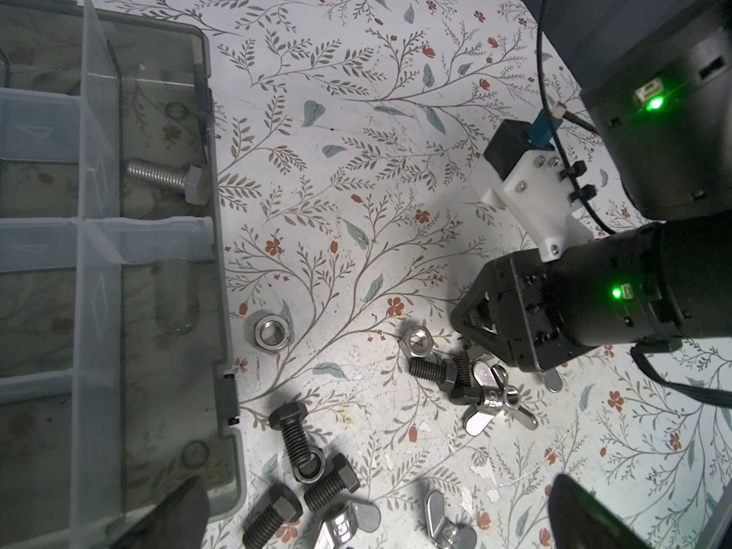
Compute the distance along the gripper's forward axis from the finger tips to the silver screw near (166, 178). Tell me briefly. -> 193 millimetres from the fingertips.
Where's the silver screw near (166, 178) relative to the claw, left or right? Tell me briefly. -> For the silver screw near (166, 178), it's left.
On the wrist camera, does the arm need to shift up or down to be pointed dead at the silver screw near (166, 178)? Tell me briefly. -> Looks like up.
